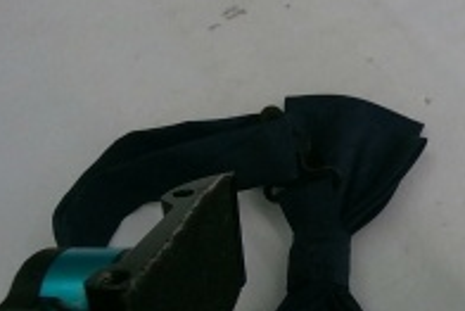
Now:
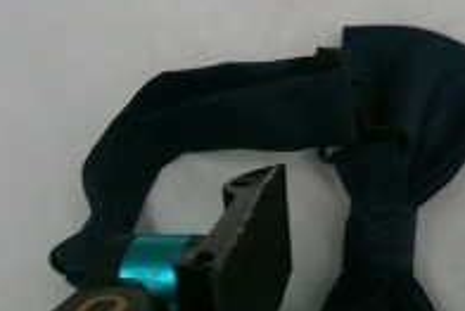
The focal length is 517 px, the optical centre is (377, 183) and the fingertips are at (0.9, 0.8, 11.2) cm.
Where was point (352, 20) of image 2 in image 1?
[292, 92]
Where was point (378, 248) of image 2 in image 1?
[317, 266]
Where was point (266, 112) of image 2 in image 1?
[220, 161]
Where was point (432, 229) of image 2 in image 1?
[364, 257]
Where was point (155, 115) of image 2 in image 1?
[121, 166]
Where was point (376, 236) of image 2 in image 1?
[315, 256]
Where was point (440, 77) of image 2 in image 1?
[366, 131]
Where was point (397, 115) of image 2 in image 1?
[331, 161]
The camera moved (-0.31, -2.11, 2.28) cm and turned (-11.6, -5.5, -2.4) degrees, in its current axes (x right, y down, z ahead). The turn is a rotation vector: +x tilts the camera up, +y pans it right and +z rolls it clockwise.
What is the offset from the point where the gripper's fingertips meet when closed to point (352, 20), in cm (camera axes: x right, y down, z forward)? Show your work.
Same point in image 1: (292, 92)
Lens distortion: small
With the camera's turn undone = (292, 92) rotated by (11.6, 5.5, 2.4) degrees = (345, -23)
Disparity in y = -23 - 20 = -43 px
Pixels from centre = -23 - 183 = -206 px
Depth = (focal length · move down - pixels from centre · move ahead) / disparity = (517 · (-2.11) - (-206) · 2.28) / (-43) = (-1090.87 - (-469.68)) / (-43) = -621.19 / (-43) = 14.4 cm
Right of the camera = (x - centre x) · depth / focal length = (352 - 377) · 14.4 / 517 = -0.7 cm
Down from the camera = (y - centre y) · depth / focal length = (20 - 183) · 14.4 / 517 = -4.5 cm
From the fingertips = (right, down, depth) - fingertips = (-0.7, -4.5, 14.4) - (0.9, 0.8, 11.2) = (-1.6, -5.3, 3.2) cm
Is that point where the fingertips would close? no
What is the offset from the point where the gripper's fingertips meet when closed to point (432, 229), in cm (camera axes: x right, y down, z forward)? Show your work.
Same point in image 1: (364, 257)
Lens distortion: small
With the camera's turn undone = (364, 257) rotated by (11.6, 5.5, 2.4) degrees = (413, 152)
Disparity in y = 152 - 229 = -77 px
Pixels from centre = 152 - 183 = -31 px
Depth = (focal length · move down - pixels from centre · move ahead) / disparity = (517 · (-2.11) - (-31) · 2.28) / (-77) = (-1090.87 - (-70.68)) / (-77) = -1020.19 / (-77) = 13.2 cm
Right of the camera = (x - centre x) · depth / focal length = (432 - 377) · 13.2 / 517 = 1.4 cm
Down from the camera = (y - centre y) · depth / focal length = (229 - 183) · 13.2 / 517 = 1.2 cm
From the fingertips = (right, down, depth) - fingertips = (1.4, 1.2, 13.2) - (0.9, 0.8, 11.2) = (0.5, 0.4, 2.0) cm
Is that point where the fingertips would close? no
